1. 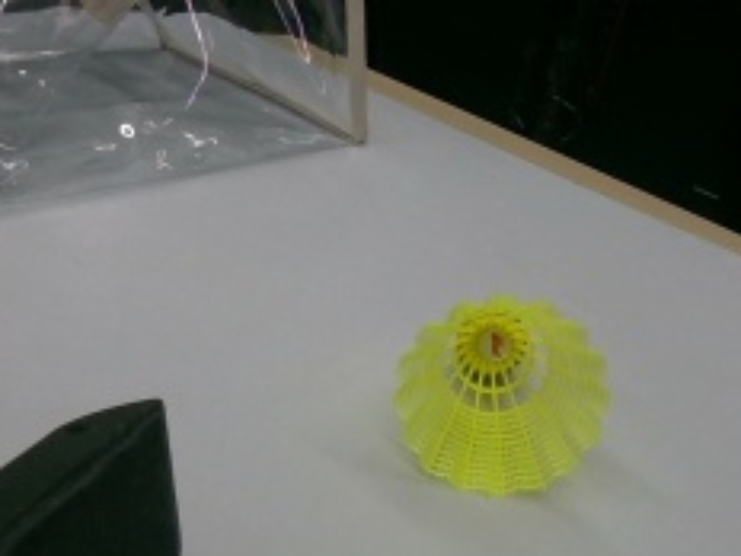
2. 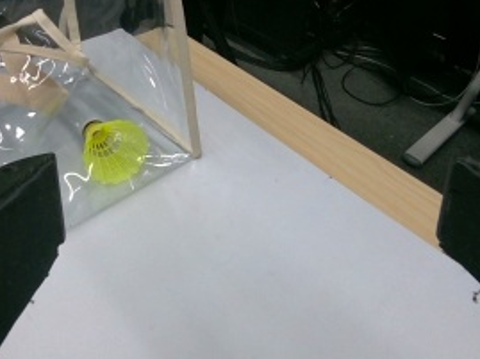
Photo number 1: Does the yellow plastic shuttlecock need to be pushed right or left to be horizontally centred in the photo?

Left.

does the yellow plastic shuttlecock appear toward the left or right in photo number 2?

Left.

